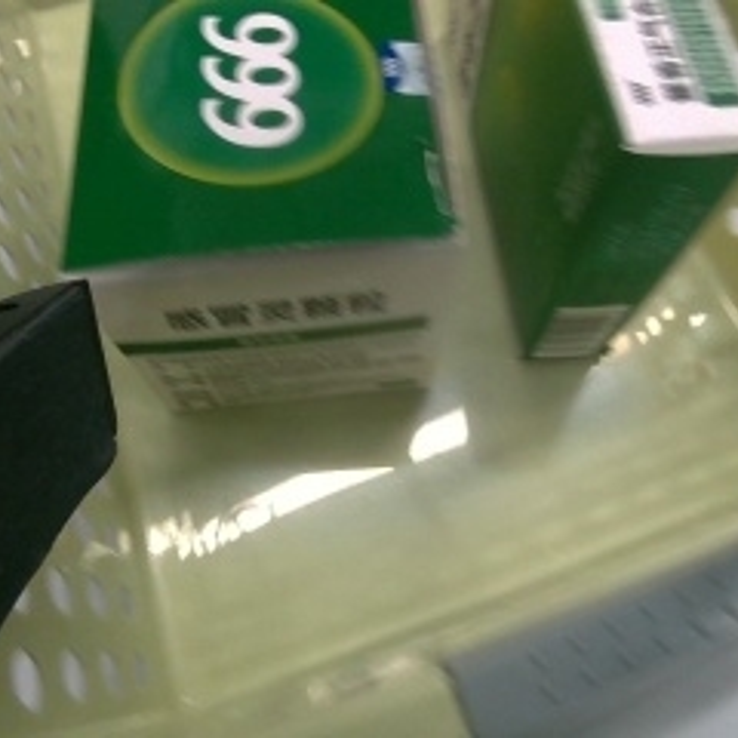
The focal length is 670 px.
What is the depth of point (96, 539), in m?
0.157
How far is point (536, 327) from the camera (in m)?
0.187
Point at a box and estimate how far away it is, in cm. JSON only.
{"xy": [259, 222], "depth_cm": 12.7}
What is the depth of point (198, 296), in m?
0.134
